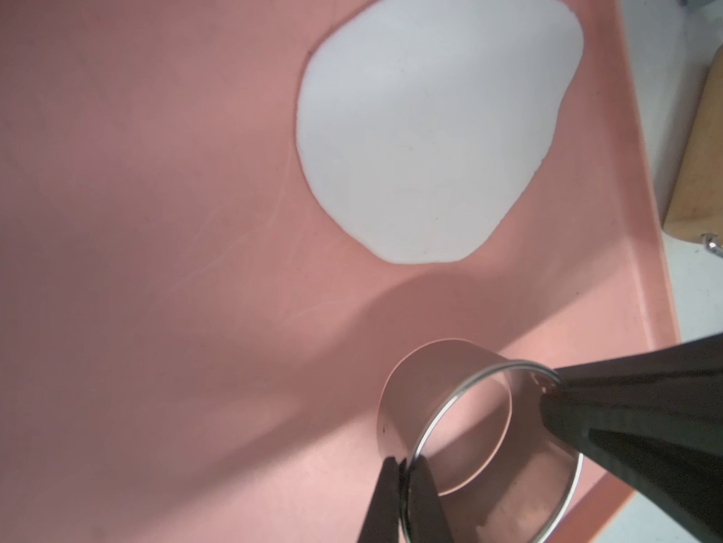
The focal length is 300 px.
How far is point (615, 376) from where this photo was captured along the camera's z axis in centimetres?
8.3

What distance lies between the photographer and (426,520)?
6.4 cm

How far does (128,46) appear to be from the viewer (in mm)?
89

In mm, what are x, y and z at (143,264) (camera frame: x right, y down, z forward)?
(-63, -2, 93)

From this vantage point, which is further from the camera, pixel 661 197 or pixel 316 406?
pixel 661 197

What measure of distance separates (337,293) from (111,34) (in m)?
0.091

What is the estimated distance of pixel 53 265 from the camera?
8.7 cm

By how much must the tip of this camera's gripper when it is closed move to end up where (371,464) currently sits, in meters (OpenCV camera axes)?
(-0.002, 0.020, 0.028)

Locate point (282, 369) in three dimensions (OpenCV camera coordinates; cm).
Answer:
(-2.7, 3.2, 10.7)

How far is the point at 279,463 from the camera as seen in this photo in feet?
0.368

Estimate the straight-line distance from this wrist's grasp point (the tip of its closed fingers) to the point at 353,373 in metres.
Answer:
0.029

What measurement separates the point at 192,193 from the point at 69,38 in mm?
43

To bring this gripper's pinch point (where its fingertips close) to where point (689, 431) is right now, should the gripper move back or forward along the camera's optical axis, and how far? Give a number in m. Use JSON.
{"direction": "back", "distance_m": 0.029}

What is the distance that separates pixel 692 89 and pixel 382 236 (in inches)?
8.37

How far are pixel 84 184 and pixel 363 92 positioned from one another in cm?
8.6

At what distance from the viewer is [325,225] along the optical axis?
10.7cm

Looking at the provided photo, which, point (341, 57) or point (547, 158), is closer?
point (341, 57)

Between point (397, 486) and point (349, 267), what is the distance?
0.209 ft

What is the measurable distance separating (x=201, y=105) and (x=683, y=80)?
0.248 m

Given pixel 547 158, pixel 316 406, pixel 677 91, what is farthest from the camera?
pixel 677 91

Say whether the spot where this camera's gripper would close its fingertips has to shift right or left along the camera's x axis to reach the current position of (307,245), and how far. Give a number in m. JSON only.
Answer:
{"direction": "left", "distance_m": 0.025}

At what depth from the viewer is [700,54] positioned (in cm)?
16.8

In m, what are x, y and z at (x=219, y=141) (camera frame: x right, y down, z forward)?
(-0.043, -0.037, 0.097)

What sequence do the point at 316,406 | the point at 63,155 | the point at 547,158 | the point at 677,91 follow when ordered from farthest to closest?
the point at 677,91 > the point at 547,158 > the point at 316,406 > the point at 63,155

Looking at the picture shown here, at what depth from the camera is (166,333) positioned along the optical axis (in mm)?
96

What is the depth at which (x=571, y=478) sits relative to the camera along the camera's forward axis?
4.20 inches
